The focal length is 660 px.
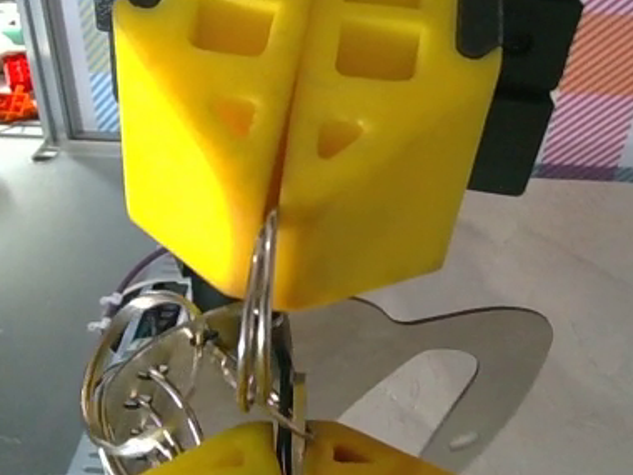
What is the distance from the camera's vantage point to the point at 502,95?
13.9 centimetres

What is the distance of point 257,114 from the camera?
73 mm

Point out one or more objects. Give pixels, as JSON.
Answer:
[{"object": "keys", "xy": [144, 390]}]

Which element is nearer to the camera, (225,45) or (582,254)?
(225,45)

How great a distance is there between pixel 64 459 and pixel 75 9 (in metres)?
0.482

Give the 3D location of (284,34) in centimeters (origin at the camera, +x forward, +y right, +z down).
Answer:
(7.9, -0.4, -2.5)

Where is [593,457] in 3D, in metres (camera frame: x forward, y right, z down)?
(0.425, 0.175, 0.139)

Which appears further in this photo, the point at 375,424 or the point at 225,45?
the point at 375,424

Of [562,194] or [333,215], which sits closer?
[333,215]

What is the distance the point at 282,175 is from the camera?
71 mm

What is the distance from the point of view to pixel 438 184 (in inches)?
3.28

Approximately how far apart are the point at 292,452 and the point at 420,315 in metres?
0.455

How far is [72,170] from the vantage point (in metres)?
0.690

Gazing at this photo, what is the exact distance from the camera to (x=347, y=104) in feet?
0.246

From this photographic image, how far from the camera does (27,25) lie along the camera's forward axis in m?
0.670

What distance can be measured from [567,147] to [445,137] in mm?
739

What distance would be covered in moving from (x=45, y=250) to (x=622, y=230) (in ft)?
1.766

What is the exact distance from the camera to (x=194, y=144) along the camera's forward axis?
0.238ft
